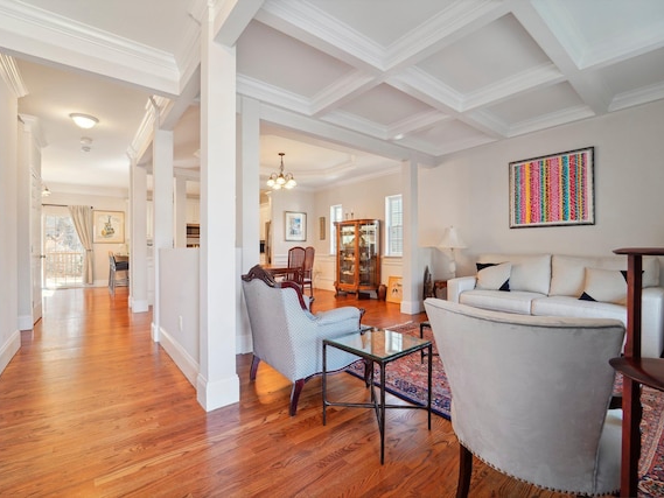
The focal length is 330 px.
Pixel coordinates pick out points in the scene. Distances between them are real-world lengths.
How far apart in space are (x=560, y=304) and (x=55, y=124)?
21.3 ft

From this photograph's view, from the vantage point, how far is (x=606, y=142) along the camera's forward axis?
3.87 m

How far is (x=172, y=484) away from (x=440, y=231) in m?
5.05

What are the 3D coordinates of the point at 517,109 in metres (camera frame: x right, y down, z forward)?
(2.23, -1.69, 4.00)

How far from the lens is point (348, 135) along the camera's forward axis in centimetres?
427

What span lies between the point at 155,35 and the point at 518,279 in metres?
4.53

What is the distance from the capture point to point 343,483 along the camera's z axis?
1.47 meters

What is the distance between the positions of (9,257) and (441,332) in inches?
151

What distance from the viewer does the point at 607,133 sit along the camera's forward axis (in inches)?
152

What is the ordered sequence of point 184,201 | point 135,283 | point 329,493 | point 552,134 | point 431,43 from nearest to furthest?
point 329,493 < point 431,43 < point 552,134 < point 135,283 < point 184,201

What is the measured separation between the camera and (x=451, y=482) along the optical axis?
1.49 m

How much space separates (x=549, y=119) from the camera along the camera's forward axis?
4175 millimetres

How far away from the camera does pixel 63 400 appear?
218 centimetres

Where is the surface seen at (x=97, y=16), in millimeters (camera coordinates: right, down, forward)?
(-1667, -1649, 2273)

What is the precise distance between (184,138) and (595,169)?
5.35m

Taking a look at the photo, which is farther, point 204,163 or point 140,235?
point 140,235

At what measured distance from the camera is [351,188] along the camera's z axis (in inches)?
292

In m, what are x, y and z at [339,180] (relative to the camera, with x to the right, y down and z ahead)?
(0.15, -1.57, 7.48)

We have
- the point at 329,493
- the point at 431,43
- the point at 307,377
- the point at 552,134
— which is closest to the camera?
the point at 329,493

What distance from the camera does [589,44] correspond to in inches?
108

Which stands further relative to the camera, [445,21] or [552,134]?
[552,134]

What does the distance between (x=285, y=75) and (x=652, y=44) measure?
296cm

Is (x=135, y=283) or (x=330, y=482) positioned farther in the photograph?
(x=135, y=283)
